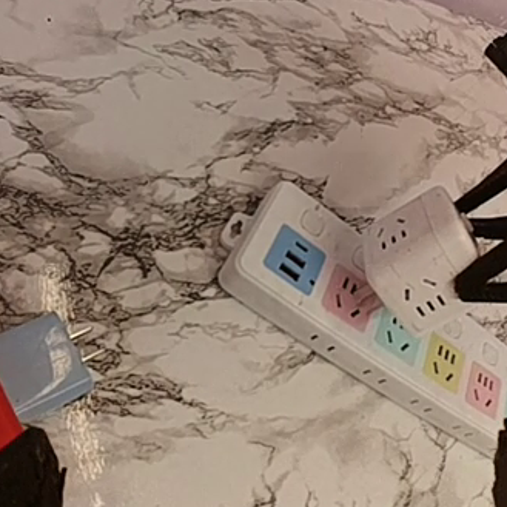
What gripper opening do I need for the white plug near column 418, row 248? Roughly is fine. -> 6 cm
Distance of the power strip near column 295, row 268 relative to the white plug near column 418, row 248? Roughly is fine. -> 8 cm
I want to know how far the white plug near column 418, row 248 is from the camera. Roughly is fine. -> 26 cm
